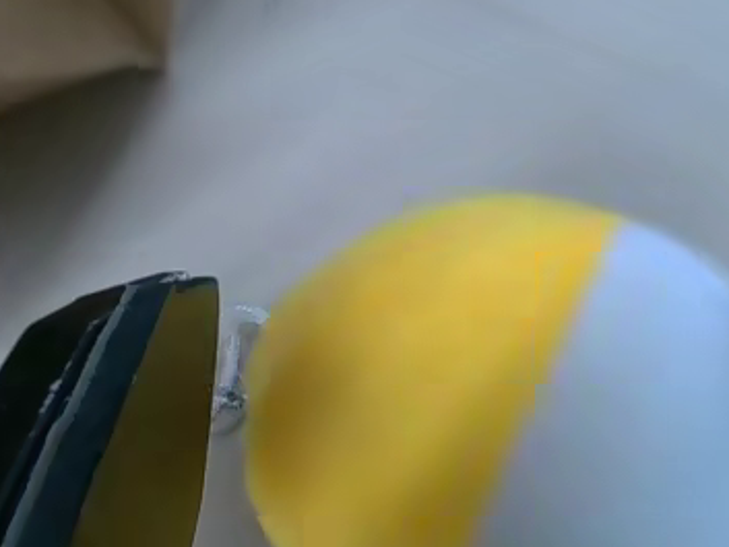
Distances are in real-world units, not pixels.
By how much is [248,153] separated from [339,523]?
0.332ft

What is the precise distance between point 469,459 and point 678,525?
0.075 ft

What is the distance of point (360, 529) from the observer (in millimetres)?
94

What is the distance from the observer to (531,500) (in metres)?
0.087

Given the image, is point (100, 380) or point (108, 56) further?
point (108, 56)

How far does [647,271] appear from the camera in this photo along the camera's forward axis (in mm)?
102

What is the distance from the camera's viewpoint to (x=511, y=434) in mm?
89

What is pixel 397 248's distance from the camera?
108 millimetres

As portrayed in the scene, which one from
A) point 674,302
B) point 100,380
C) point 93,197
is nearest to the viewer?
point 100,380

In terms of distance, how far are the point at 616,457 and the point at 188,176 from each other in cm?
11.5

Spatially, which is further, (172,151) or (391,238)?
(172,151)

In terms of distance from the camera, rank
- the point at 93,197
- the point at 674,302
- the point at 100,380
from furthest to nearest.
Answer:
the point at 93,197 > the point at 674,302 > the point at 100,380

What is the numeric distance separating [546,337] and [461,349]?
0.011m

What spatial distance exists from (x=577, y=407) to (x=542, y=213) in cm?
3.1

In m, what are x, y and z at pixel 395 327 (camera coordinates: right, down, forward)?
(0.004, 0.007, 0.102)

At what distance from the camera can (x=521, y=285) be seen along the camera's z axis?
100 millimetres

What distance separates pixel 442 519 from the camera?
8.9 cm

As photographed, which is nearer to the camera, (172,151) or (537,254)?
(537,254)

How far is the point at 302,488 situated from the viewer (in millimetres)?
103

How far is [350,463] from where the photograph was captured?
0.327 ft

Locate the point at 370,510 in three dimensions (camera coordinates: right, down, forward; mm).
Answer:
(1, 27, 94)

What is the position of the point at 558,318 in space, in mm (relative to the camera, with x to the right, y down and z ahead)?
(23, 5, 96)
